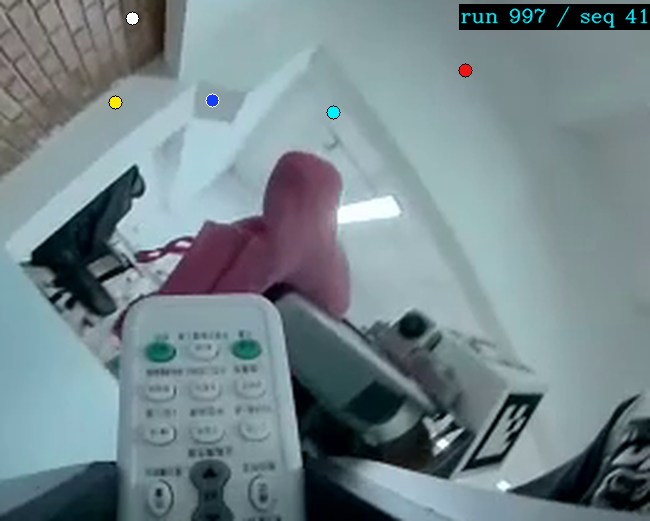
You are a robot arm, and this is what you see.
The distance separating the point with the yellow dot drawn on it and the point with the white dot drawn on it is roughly 39 cm.
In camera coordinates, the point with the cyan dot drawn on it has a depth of 354 cm.
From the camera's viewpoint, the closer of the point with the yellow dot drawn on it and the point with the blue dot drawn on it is the point with the yellow dot drawn on it.
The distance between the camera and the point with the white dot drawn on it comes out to 95 cm.
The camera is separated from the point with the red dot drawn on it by 204 cm.
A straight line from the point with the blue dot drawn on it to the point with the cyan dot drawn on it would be 220 cm long.
